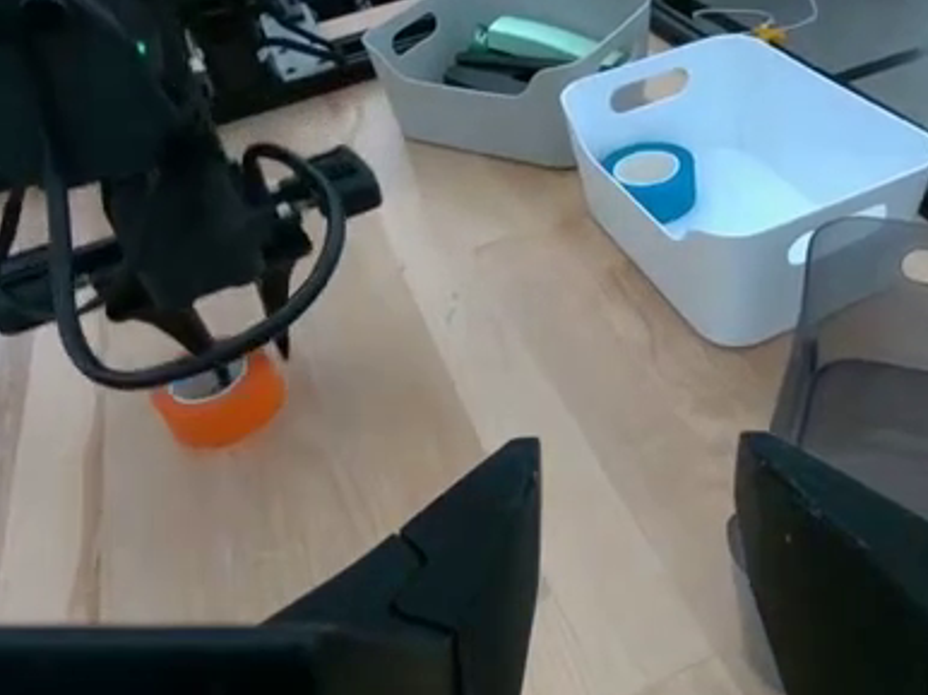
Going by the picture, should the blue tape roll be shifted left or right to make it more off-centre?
right
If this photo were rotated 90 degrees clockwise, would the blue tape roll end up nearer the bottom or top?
bottom
